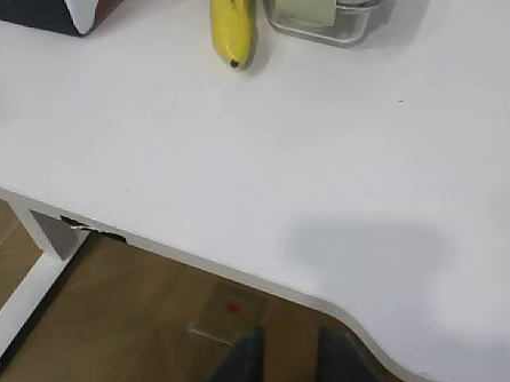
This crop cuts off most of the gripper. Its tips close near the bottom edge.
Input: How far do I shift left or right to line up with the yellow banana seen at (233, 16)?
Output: 33mm left.
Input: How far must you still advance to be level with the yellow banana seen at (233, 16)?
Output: Around 354mm.
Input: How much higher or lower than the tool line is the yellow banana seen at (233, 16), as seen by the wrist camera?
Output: 60mm up.
